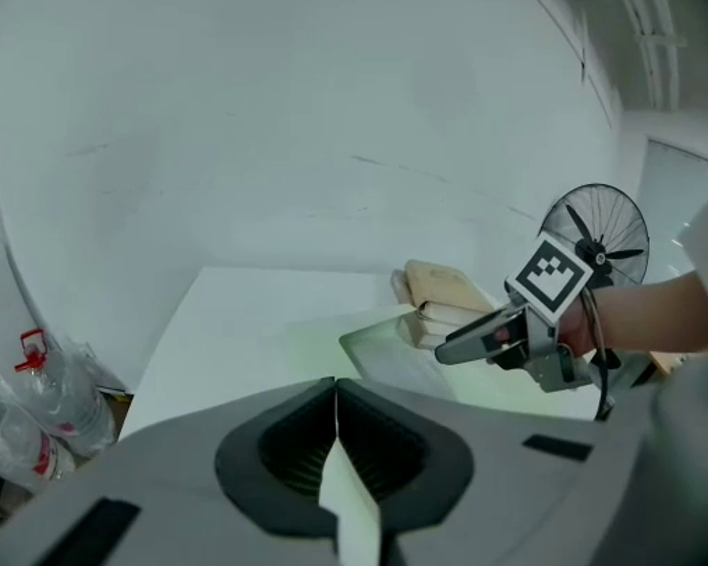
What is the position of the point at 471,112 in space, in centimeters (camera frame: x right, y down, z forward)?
(39.5, -54.3, 52.0)

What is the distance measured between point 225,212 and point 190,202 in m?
0.093

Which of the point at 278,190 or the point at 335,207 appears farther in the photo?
the point at 335,207

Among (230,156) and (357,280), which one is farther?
(357,280)

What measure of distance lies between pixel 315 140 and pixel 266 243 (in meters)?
0.294

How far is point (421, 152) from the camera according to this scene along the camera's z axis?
54.2 centimetres

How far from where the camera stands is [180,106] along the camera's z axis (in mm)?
287

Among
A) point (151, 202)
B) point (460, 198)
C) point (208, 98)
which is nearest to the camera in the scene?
point (208, 98)

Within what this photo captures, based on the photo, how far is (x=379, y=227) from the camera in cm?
61.6

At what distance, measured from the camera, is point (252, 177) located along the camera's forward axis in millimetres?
434

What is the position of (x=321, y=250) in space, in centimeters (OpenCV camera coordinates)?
(-9.3, -9.4, 58.9)

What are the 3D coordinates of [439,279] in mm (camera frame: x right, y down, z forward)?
(201, -7, 479)

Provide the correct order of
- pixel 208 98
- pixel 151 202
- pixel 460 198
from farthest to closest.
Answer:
pixel 460 198 → pixel 151 202 → pixel 208 98

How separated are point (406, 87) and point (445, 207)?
388 mm

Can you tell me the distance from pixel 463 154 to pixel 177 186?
0.836 meters

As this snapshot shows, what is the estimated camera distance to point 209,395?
22.8 centimetres

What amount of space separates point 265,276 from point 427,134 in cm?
60.4

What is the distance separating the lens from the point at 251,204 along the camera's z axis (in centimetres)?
46.4

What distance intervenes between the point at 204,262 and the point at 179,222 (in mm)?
127

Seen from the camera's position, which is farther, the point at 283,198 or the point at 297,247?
the point at 297,247

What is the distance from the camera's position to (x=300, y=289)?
0.484 meters

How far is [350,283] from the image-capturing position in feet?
1.821

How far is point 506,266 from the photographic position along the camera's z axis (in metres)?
0.955
